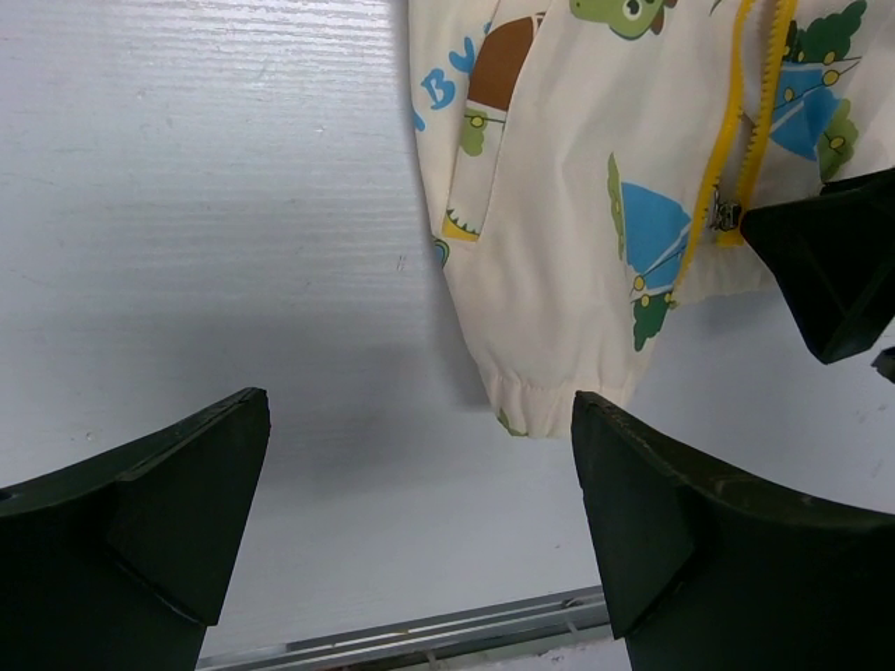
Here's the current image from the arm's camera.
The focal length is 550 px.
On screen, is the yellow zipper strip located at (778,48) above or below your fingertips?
above
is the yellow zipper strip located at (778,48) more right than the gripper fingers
yes
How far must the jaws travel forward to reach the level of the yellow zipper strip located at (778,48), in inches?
6.2 inches
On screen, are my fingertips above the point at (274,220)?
no
